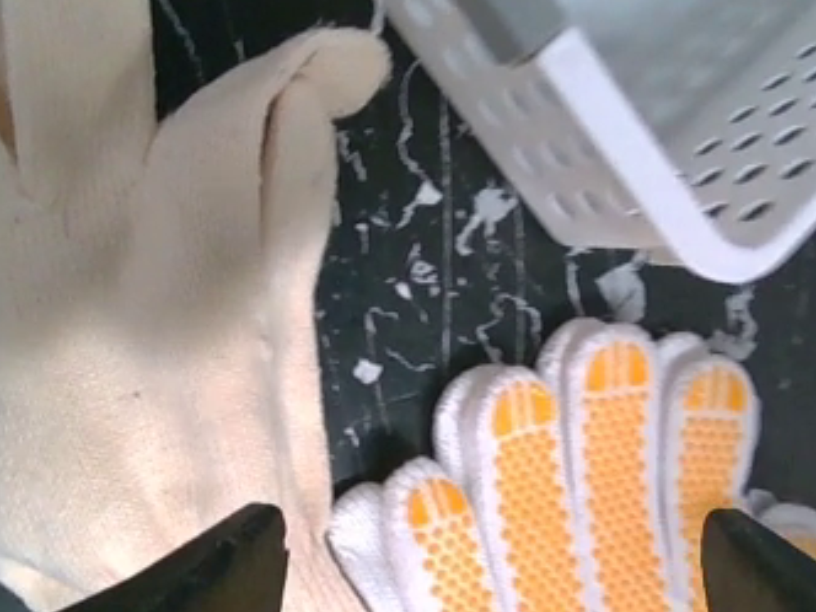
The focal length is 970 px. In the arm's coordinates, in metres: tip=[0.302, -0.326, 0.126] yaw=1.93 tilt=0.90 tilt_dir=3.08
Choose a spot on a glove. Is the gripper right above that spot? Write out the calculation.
Glove: at (524, 566)
Where the gripper would land: (316, 457)
Gap right in the picture ~ 0.055 m
Gap up in the picture ~ -0.032 m
Picture right, in the arm's axes = (cos(yaw), sin(yaw)) = (cos(1.93), sin(1.93)) = (-0.352, 0.936)
Picture up, in the arm's axes = (-sin(yaw), cos(yaw)) = (-0.936, -0.352)
Move = gap right * picture right + gap up * picture up = 0.055 * (-0.352, 0.936) + (-0.032) * (-0.936, -0.352) = (0.011, 0.063) m
Target = tip + move = (0.302, -0.326) + (0.011, 0.063) = (0.313, -0.263) m
Length of the move = sqrt(0.011**2 + 0.063**2) = 0.064 m
Lined up (within 0.02 m)? 0.064 >= 0.02, so no
